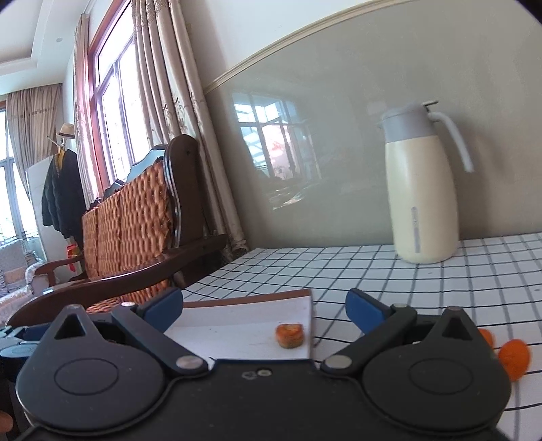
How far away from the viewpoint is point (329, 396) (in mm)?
45

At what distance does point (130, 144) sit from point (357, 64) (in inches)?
55.66

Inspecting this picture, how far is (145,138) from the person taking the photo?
2.917 feet

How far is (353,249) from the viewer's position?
1.791 ft

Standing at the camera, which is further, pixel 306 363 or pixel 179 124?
pixel 179 124

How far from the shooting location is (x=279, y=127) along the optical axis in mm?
632

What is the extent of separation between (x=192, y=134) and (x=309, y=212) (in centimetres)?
44.5

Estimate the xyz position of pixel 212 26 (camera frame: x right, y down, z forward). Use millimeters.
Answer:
(-191, -723, 665)

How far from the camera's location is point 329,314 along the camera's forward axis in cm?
33.7

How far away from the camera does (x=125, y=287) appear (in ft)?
1.65

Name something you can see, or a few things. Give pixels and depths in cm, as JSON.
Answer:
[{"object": "cream thermos jug", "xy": [422, 190], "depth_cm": 35.0}, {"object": "checked tablecloth", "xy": [390, 282], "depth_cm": 36.6}]

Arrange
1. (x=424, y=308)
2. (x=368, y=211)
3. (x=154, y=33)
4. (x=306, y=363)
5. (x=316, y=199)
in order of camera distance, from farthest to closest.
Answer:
(x=154, y=33) → (x=316, y=199) → (x=368, y=211) → (x=424, y=308) → (x=306, y=363)

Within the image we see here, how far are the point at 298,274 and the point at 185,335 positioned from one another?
0.25m

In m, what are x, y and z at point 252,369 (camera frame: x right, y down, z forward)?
(-0.003, 0.034, 0.055)

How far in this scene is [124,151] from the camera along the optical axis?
1412 millimetres

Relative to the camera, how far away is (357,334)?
274 millimetres

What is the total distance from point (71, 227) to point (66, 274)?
1.634 ft

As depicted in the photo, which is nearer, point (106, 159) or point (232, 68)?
point (232, 68)
